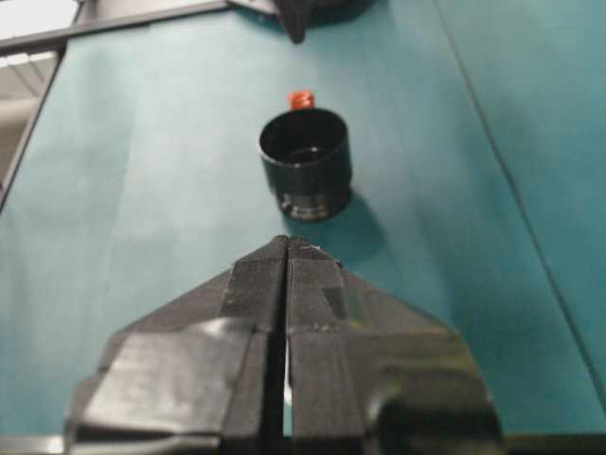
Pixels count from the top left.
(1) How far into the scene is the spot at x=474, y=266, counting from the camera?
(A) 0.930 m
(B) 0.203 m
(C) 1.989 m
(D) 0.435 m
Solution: D
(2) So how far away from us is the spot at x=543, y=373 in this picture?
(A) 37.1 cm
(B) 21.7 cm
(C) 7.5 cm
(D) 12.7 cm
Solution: A
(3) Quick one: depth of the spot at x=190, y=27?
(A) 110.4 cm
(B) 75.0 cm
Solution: B
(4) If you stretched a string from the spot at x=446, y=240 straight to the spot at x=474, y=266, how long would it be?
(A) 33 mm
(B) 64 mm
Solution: A
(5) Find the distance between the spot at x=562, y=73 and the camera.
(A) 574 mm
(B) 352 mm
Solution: A
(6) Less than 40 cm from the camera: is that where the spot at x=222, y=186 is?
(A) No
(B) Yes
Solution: A
